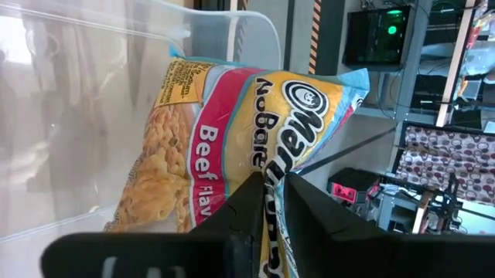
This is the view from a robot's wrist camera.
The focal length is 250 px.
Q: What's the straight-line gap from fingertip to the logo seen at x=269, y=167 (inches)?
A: 0.3 inches
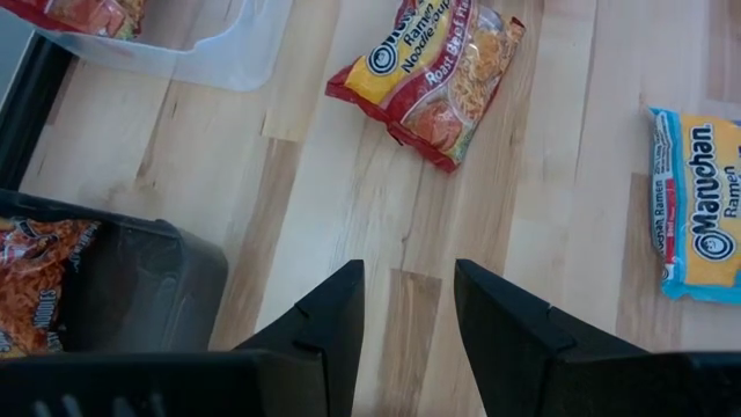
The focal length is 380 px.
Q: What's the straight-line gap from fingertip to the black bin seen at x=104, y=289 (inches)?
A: 11.3 inches
